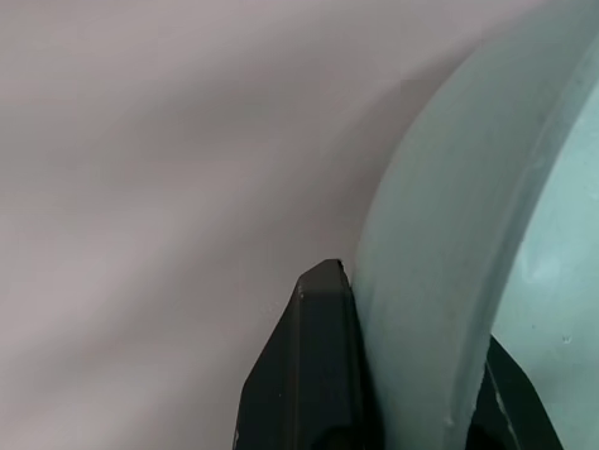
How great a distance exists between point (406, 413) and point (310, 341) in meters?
0.015

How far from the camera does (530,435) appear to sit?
0.061 metres

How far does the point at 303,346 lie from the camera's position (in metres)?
0.065

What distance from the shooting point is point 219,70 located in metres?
0.122

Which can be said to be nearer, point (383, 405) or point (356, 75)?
point (383, 405)

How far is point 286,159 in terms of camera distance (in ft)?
0.406

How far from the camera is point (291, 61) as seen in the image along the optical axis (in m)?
0.126

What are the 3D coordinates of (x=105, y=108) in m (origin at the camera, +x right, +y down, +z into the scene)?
(-0.045, -0.027, 0.117)

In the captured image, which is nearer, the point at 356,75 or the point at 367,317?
the point at 367,317

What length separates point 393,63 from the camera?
5.31 inches

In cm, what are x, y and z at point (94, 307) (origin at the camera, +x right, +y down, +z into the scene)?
(-4.6, 1.8, 11.2)

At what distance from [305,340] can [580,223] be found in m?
0.105

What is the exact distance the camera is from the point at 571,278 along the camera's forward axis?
138mm

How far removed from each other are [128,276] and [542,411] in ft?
0.287

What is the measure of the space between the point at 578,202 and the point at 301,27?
8.8 cm

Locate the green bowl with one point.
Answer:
(523, 235)

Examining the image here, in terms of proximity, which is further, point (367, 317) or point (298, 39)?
point (298, 39)

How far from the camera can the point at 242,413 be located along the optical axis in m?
0.062
